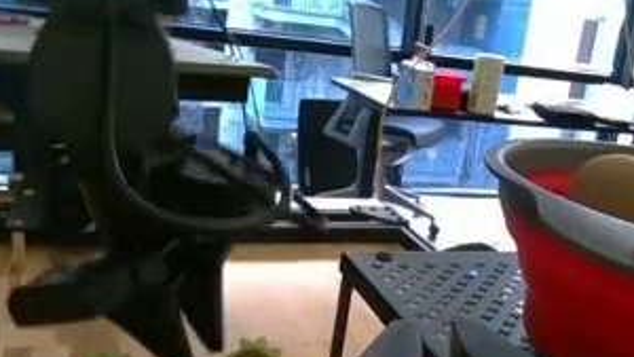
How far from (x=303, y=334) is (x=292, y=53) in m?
3.100

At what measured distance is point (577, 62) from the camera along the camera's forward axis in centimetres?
383.4

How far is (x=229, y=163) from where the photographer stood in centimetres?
39.0

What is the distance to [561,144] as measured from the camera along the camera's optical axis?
328 mm

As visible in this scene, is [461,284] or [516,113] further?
[516,113]

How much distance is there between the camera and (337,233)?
0.818 metres

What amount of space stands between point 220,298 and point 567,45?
376.2 centimetres

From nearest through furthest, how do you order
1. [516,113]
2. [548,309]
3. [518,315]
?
1. [548,309]
2. [518,315]
3. [516,113]

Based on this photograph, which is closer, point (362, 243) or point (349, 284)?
point (349, 284)

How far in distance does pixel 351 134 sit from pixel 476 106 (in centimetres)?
79.0

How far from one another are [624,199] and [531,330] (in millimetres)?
71

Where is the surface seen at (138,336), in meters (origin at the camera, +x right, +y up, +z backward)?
(-0.104, -0.093, -0.407)

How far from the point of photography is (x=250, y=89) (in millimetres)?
1220

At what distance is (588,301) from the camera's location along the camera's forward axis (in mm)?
220

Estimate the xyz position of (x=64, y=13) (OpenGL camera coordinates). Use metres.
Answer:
(-0.130, 0.085, -0.374)

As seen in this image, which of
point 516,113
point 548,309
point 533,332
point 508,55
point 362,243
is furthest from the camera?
point 508,55

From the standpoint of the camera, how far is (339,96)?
11.976ft

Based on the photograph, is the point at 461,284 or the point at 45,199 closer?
the point at 461,284

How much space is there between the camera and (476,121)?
258.7 centimetres

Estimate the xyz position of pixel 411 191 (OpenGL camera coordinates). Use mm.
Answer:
(508, -70, -3623)

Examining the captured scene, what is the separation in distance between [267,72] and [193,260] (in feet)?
2.742

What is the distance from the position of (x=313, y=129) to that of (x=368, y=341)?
9.740 ft

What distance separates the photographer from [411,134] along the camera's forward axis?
3.338 m
